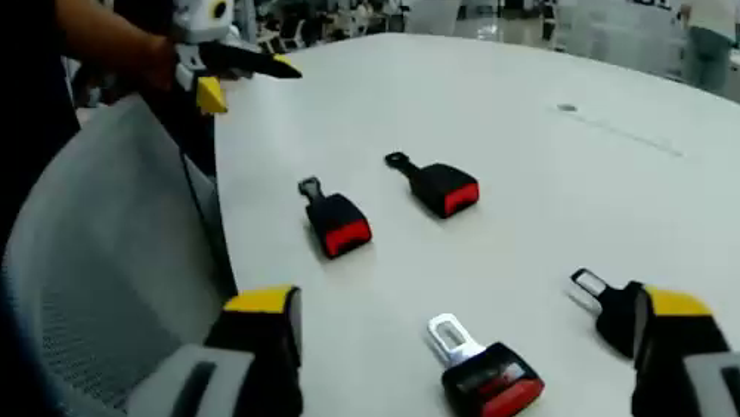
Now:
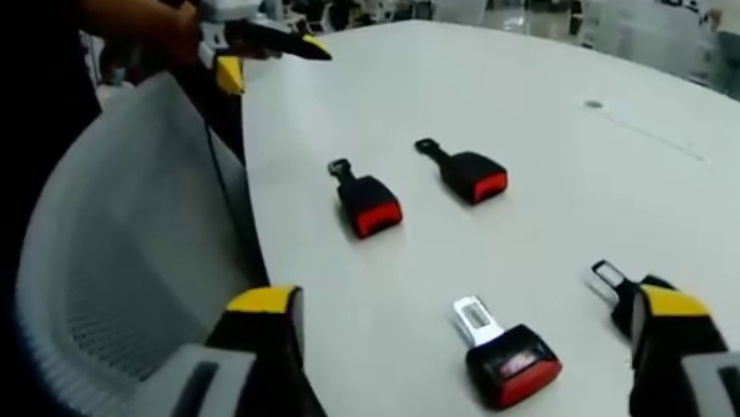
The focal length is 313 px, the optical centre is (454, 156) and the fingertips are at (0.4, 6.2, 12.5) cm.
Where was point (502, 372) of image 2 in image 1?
[481, 393]
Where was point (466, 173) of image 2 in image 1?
[436, 186]
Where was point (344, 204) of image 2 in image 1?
[313, 224]
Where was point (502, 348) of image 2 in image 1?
[480, 367]
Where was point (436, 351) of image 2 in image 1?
[412, 372]
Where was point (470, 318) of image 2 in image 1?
[445, 337]
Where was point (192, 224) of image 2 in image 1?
[164, 247]
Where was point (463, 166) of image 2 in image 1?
[433, 178]
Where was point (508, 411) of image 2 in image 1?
out of view
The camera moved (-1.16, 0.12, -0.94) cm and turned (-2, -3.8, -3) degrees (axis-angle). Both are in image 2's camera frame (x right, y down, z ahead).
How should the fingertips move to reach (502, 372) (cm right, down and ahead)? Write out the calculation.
In image 1: (481, 393)
Lens distortion: too large to triangulate
Depth by eye ~ 14.8 cm
Right of the camera ~ 2.7 cm
Down from the camera ~ 12.5 cm
From the fingertips = (right, down, depth) - fingertips = (2.7, 12.5, 14.8) - (0.4, 6.2, 12.5) = (2.3, 6.3, 2.3) cm
Between the fingers? no
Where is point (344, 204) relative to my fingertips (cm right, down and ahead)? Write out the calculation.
In image 1: (313, 224)
Lens distortion: small
With the camera's turn undone = (313, 224) rotated by (2, 3.8, 3) degrees = (335, 204)
Shift in x = 335 - 344 = -9 px, too small to triangulate
Depth by eye ~ 28.9 cm
Right of the camera ~ -10.7 cm
Down from the camera ~ 4.7 cm
From the fingertips = (right, down, depth) - fingertips = (-10.7, 4.7, 28.9) - (0.4, 6.2, 12.5) = (-11.1, -1.5, 16.4) cm
Between the fingers? no
